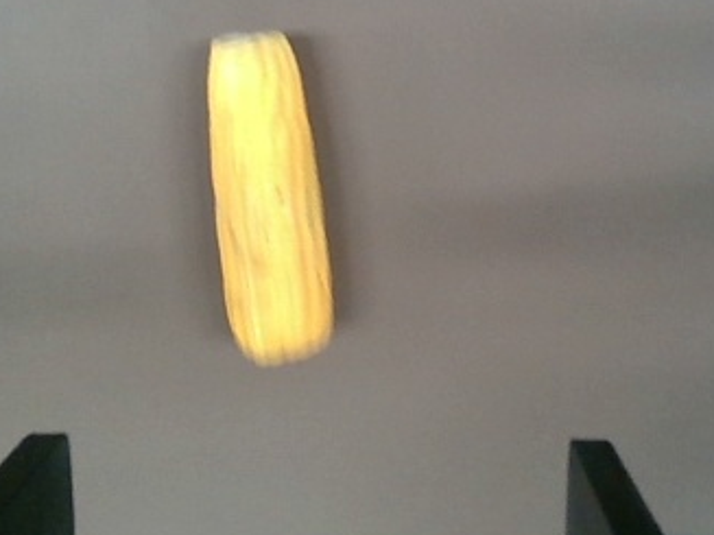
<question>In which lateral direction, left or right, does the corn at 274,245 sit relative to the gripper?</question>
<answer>Left</answer>
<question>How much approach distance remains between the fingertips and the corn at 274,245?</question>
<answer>Approximately 221 mm</answer>
